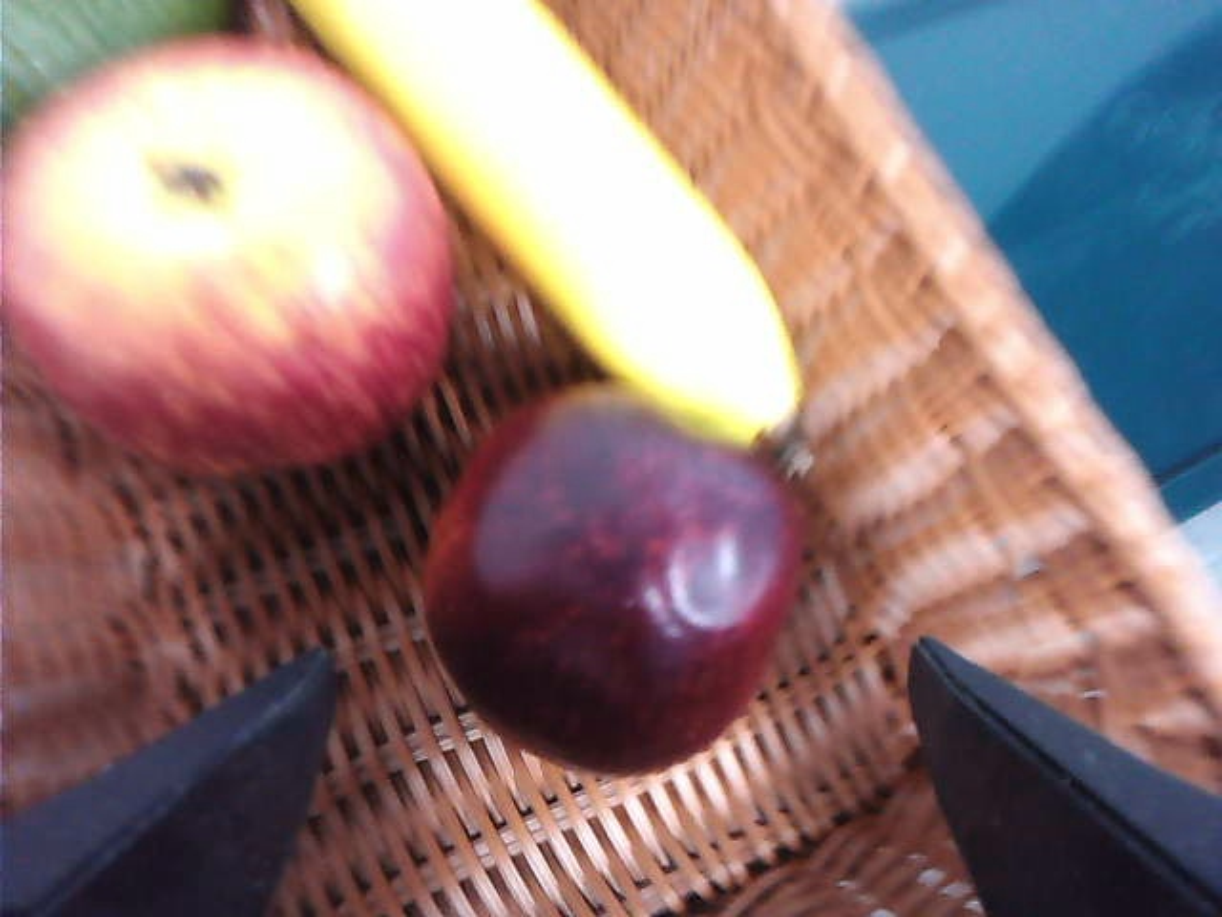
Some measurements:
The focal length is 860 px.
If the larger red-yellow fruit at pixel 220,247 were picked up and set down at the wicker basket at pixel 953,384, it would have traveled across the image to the right.
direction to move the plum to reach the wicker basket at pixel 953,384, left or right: right
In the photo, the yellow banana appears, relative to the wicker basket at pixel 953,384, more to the left.
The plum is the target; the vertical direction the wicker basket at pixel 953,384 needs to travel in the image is down.
